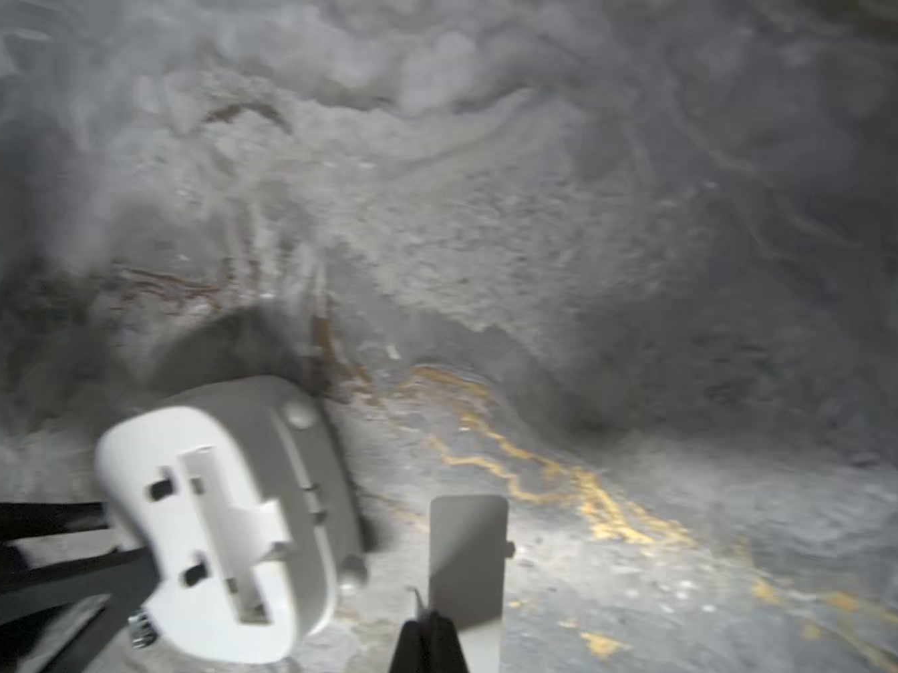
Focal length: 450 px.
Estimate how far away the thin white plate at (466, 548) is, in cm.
9.1
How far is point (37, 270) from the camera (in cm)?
24.5
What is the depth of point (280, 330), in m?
0.17
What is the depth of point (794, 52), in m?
0.10
